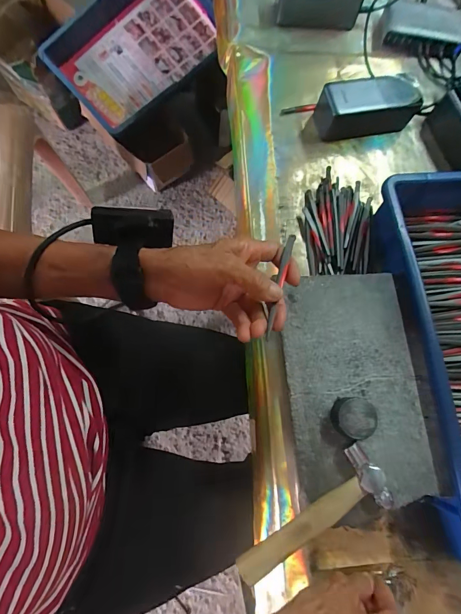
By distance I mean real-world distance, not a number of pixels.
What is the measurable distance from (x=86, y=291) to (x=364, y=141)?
431mm

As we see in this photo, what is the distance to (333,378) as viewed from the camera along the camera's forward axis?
353 millimetres

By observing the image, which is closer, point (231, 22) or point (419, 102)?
point (419, 102)

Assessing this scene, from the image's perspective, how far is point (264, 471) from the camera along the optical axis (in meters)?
0.404

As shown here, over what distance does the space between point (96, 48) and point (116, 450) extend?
1.029m

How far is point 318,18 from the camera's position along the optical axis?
54.4cm

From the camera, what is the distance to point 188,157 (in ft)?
3.118

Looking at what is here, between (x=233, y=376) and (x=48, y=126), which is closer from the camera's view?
(x=233, y=376)

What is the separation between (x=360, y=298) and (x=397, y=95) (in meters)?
0.286

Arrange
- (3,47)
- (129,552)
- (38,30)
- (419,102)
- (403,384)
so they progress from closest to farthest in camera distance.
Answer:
(403,384)
(129,552)
(419,102)
(3,47)
(38,30)

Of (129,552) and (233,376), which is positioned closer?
(129,552)

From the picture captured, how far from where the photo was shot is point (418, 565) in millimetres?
363

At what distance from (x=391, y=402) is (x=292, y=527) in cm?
15.2

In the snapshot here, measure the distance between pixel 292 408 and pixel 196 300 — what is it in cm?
14.9

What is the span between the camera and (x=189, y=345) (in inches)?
19.62

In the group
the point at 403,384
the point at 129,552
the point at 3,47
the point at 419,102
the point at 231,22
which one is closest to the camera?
the point at 403,384

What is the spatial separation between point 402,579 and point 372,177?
1.572 feet

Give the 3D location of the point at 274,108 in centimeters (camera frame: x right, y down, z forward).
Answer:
(6.2, -28.2, 49.1)

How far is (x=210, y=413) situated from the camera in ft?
1.587

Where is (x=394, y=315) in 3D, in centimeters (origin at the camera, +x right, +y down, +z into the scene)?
(17.6, 0.9, 37.3)

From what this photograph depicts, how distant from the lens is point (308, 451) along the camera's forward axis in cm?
33.5

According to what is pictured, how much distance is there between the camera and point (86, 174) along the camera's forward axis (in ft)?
3.394

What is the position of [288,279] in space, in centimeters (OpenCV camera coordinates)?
(5.2, -2.5, 31.1)
